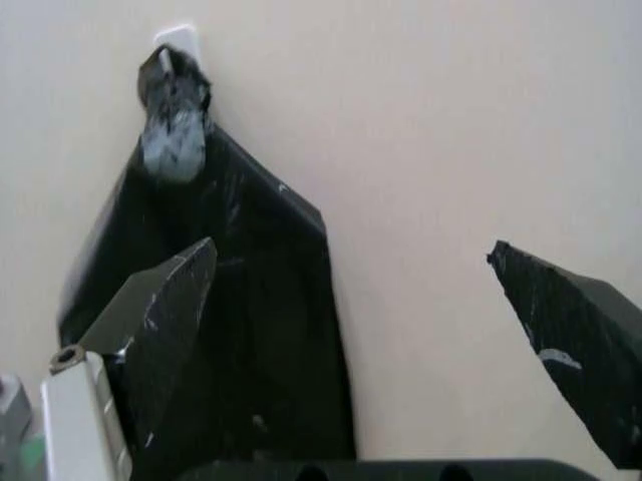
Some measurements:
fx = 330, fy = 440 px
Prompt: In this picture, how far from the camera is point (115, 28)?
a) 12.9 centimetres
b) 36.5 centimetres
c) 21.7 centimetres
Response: b) 36.5 centimetres

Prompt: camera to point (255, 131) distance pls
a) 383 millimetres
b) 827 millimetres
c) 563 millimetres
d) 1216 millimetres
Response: a) 383 millimetres

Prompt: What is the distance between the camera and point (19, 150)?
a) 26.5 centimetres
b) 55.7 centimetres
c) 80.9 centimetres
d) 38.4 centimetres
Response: d) 38.4 centimetres

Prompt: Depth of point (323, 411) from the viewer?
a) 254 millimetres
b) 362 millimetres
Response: b) 362 millimetres

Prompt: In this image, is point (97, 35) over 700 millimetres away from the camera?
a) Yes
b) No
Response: b) No

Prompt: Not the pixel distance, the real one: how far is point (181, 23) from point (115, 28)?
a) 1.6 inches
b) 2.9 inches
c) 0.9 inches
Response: b) 2.9 inches

